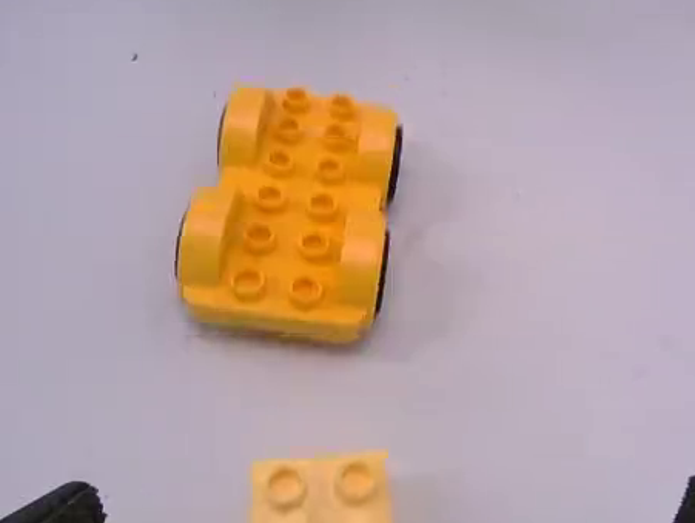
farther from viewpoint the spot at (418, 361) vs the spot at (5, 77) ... The spot at (5, 77)
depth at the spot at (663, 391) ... 7.2 inches
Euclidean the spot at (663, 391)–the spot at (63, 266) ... 7.7 inches
